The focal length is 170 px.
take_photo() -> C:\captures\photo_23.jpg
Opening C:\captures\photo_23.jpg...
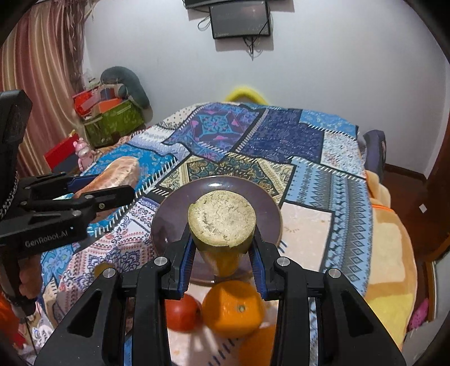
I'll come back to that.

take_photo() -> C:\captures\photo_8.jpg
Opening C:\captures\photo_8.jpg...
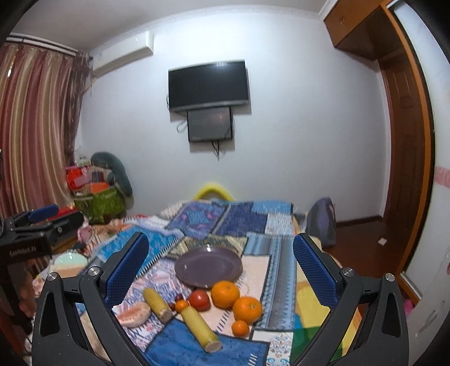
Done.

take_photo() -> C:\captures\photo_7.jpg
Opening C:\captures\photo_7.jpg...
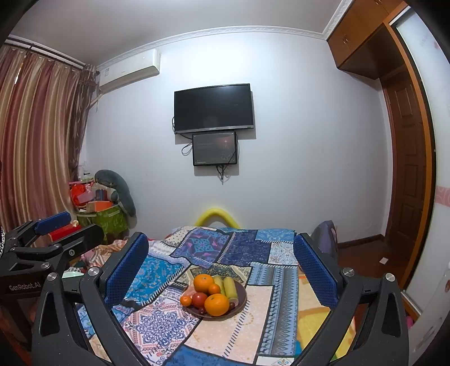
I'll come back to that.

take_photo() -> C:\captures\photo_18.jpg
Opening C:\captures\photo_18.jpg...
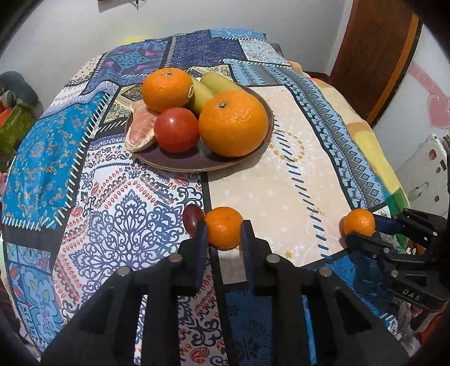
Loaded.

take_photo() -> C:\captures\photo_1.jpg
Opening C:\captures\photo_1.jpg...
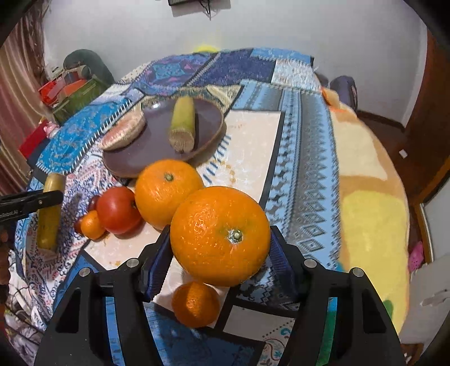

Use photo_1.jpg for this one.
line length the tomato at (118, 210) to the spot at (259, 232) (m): 0.123
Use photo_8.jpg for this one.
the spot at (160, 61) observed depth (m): 1.382
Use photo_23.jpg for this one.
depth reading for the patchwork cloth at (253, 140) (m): 0.443
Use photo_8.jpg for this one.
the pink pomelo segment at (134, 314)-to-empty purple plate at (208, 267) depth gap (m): 0.210
